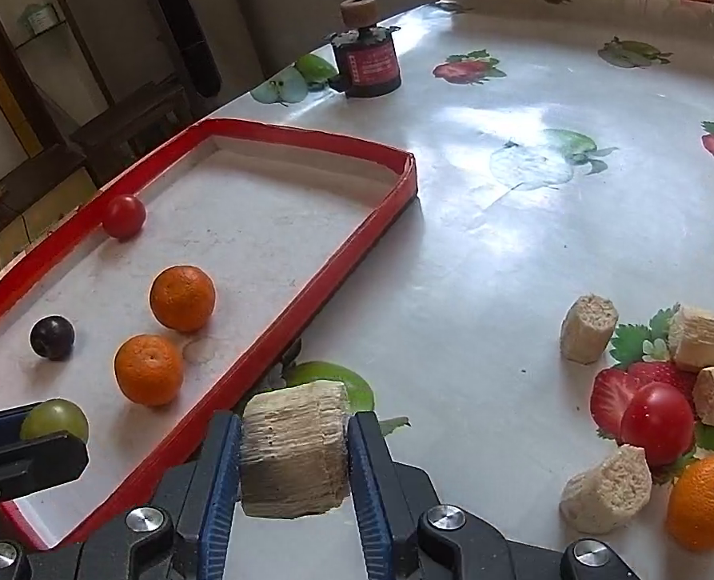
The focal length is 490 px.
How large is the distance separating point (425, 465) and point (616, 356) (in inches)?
4.11

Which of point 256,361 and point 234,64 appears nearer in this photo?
point 256,361

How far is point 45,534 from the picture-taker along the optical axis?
181mm

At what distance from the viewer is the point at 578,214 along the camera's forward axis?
27.9cm

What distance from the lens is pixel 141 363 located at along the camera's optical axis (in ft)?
0.698

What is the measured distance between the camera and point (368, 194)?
0.324 meters

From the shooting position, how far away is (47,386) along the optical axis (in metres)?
0.246

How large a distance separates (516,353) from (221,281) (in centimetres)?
17.2

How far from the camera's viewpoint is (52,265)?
12.16 inches

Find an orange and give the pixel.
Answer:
[706, 502]

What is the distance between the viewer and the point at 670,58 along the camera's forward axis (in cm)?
41.8

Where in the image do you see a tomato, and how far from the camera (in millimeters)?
(656, 422), 160 millimeters

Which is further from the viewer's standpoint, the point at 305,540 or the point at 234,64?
the point at 234,64

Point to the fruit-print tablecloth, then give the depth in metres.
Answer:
(558,197), 0.293 metres

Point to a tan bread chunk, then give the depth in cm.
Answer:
(296, 449), 11.5 cm

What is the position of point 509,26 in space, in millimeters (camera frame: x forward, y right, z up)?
(523, 197, 320)

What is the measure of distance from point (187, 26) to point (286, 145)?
1.737 m

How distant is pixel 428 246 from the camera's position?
0.929ft

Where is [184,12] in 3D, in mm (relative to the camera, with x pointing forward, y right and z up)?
(1634, -645, 1107)

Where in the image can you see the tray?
(342,261)

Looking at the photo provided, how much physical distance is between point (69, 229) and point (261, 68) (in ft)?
6.451

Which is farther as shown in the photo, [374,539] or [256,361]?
[256,361]
